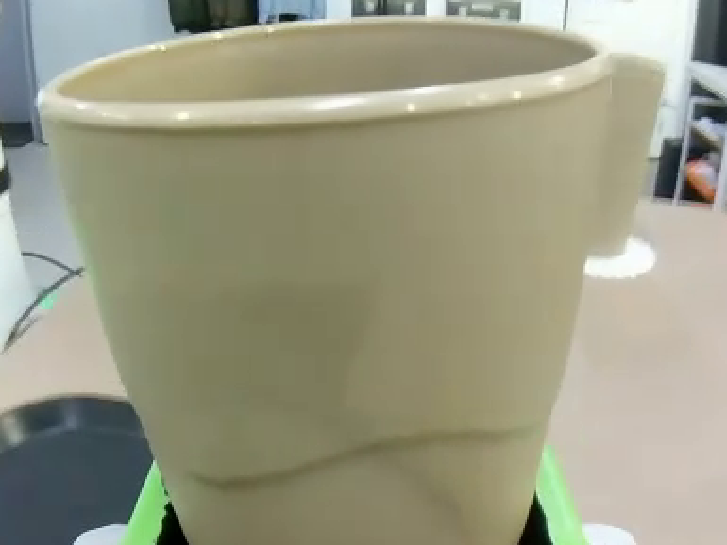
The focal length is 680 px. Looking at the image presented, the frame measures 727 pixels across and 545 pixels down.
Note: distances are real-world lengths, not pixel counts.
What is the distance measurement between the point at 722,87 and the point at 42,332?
2.962m

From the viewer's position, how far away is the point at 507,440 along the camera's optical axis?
0.089 metres

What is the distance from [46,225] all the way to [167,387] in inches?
123.65

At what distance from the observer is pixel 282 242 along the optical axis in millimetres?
63

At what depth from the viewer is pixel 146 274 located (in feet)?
0.227

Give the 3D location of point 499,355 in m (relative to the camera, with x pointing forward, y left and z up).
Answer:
(0.078, -0.016, -0.010)

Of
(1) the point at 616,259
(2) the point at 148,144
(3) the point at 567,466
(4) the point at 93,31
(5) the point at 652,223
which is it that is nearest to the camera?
(2) the point at 148,144

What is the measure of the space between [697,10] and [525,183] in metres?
4.222

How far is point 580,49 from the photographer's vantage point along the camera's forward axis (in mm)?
88

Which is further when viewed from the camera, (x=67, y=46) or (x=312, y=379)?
(x=67, y=46)

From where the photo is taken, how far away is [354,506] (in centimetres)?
8.4

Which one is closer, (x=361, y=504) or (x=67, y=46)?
(x=361, y=504)

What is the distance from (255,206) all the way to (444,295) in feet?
0.071

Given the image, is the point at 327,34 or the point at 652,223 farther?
the point at 652,223

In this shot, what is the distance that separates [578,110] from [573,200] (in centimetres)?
1.1

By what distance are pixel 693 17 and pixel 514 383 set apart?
424.7 centimetres

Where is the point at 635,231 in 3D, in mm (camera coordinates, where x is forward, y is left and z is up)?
(589, -247, 38)

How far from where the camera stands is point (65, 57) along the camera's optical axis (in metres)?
3.849

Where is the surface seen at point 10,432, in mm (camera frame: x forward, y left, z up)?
(314, 182, -83)

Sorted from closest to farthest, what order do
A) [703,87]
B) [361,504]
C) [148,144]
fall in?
1. [148,144]
2. [361,504]
3. [703,87]

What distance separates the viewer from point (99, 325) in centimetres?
42.9

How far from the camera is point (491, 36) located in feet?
0.347

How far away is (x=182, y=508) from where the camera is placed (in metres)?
0.097
